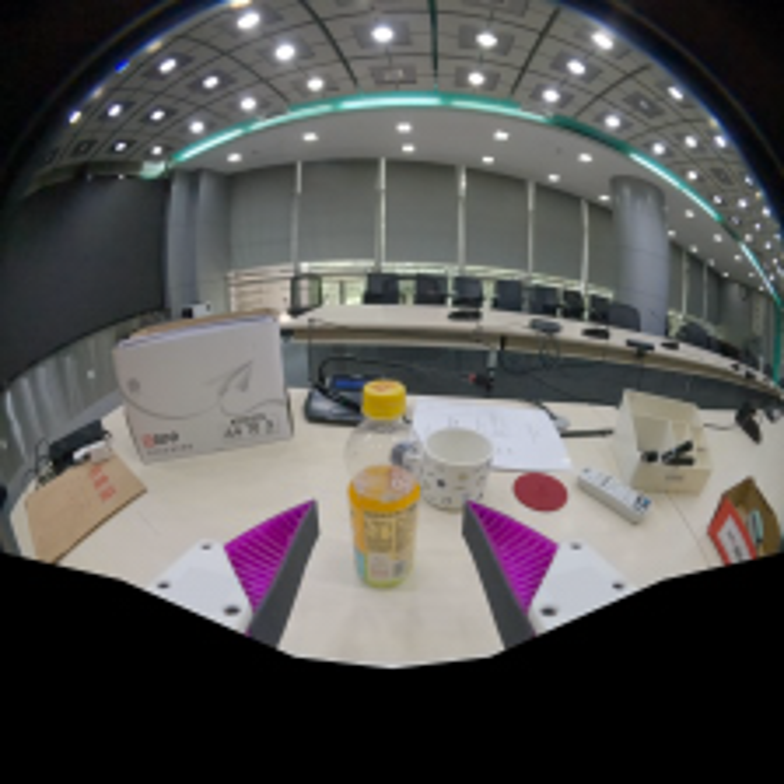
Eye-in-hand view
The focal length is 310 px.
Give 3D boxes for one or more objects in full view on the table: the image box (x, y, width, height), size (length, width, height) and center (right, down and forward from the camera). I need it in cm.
1. orange juice bottle: [346, 382, 74, 206]; [5.5, 3.1, 21.1]; [-0.7, 10.2, 23.9] cm

